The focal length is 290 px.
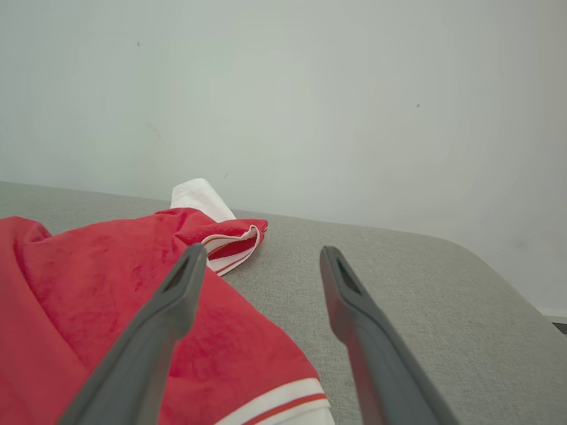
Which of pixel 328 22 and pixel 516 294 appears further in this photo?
pixel 328 22

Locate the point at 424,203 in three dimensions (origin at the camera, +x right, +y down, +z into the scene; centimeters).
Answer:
(31.3, -1.9, 67.0)

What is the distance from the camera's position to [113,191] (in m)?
0.652

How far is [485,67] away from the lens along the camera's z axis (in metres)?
0.550

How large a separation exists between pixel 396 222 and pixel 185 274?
0.668 metres

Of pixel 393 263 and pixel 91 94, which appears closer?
pixel 393 263

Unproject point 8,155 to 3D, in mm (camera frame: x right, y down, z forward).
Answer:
(-643, -133, 621)

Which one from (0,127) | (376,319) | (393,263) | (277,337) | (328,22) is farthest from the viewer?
(0,127)

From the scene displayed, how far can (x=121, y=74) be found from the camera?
54.9 cm

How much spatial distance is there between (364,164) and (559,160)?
41.6 cm

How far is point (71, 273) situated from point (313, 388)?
192mm

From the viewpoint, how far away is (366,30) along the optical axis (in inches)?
20.55

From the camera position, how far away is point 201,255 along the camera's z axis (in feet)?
0.308

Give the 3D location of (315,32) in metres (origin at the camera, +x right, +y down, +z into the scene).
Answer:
(0.056, -0.325, 0.523)

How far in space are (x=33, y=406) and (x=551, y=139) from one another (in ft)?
2.854

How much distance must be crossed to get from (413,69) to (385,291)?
443 millimetres

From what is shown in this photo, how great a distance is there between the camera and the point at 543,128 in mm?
600

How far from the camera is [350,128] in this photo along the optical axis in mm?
597

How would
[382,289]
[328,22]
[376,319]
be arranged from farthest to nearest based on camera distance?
[328,22] → [382,289] → [376,319]

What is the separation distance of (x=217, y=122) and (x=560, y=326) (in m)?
1.095

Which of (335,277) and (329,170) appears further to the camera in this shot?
(329,170)

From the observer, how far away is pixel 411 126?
0.595 metres

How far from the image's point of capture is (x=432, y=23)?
1.700 feet
